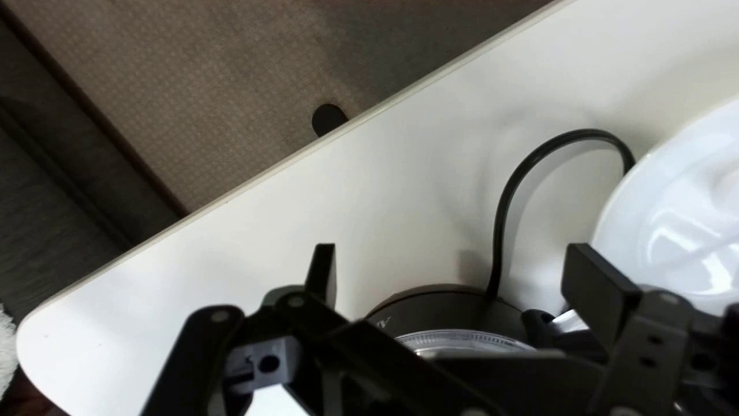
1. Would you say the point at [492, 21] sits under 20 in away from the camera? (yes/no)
No.
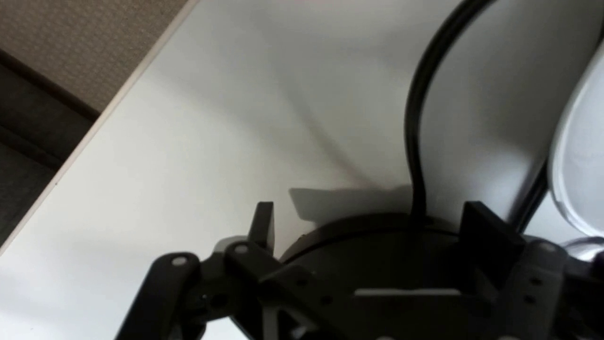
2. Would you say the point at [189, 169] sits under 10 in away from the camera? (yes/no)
Yes.
